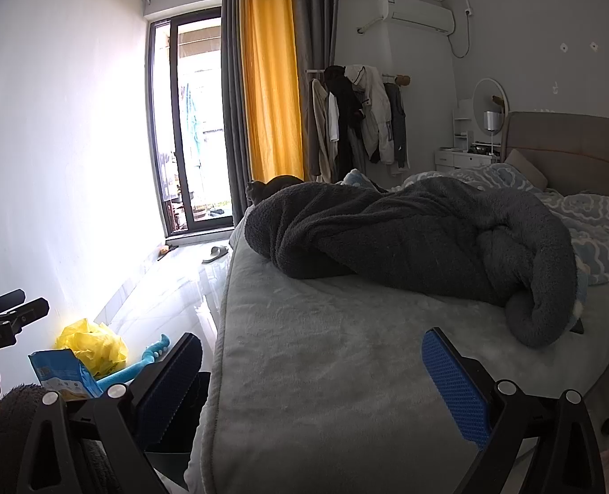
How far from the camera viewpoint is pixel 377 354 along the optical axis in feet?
1.142

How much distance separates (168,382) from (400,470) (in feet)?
0.798

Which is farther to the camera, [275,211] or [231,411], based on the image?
[275,211]

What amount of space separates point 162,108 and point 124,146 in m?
0.721

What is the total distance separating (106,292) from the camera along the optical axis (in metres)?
1.268

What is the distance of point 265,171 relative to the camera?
7.032 feet

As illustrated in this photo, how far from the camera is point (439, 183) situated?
2.161ft

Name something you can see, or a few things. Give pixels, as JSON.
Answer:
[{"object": "blue snack packet", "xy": [61, 374]}]

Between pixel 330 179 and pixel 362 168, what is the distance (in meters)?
0.370

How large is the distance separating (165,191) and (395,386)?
260.6 cm

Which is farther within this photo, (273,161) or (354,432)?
(273,161)

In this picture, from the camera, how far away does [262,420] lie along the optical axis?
0.864 feet

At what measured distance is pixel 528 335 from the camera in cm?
28.4

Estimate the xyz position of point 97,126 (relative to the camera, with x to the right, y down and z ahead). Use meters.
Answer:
(-1.300, -0.763, 1.233)

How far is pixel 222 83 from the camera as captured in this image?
1820 millimetres

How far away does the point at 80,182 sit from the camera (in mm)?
1094

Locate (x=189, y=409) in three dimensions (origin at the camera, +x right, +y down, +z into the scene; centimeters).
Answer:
(-29.2, 40.5, 55.8)

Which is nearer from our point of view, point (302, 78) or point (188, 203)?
point (302, 78)
